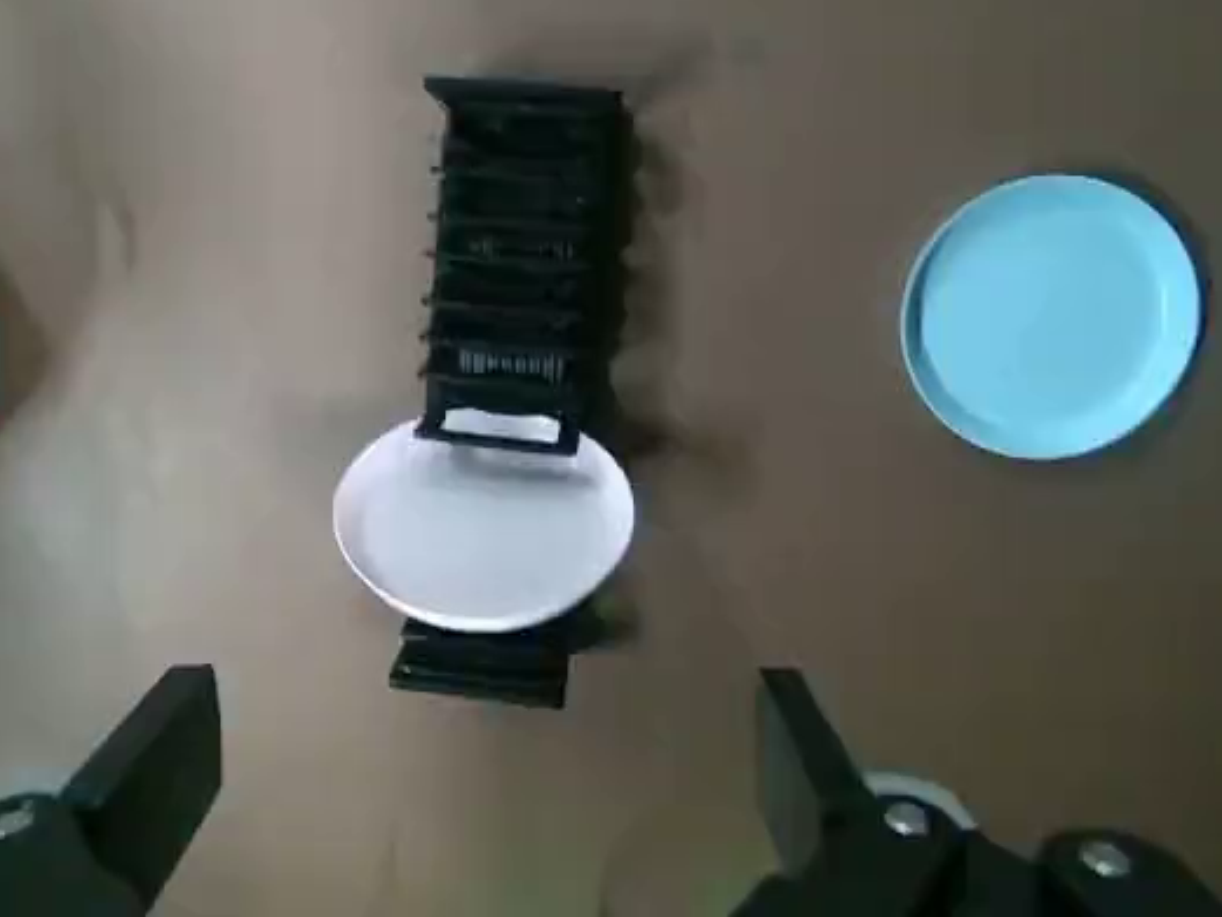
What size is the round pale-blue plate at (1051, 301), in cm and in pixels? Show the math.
True span ≈ 18.5 cm
Edge pixels: (944, 423), (1154, 212)
Span in the image = sqrt((1154 - 944)^2 + (423 - 212)^2) = 298 px
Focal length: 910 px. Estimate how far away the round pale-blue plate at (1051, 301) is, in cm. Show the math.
Distance from the camera = focal length * true span / span in the image = 910 * 18.5 / 298 = 56.5 cm
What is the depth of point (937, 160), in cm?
59.7
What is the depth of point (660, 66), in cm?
60.7
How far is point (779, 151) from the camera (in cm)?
60.7
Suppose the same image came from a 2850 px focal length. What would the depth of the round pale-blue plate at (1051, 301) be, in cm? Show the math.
Distance from the camera = focal length * true span / span in the image = 2850 * 18.5 / 298 = 176.9 cm
